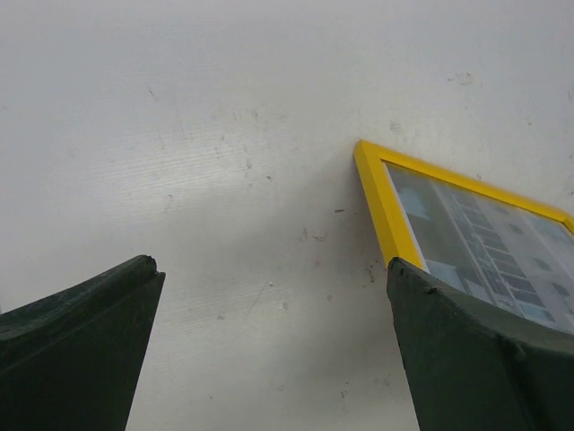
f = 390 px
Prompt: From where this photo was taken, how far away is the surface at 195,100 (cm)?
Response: Roughly 44.2 centimeters

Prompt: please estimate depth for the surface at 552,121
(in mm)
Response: Roughly 551 millimeters

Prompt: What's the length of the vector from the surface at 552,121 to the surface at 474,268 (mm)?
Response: Roughly 353 millimeters

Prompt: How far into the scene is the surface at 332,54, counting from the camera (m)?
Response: Roughly 0.475 meters

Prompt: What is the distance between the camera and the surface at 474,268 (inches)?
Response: Roughly 13.2 inches

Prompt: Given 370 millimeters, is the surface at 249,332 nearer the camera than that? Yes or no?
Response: No

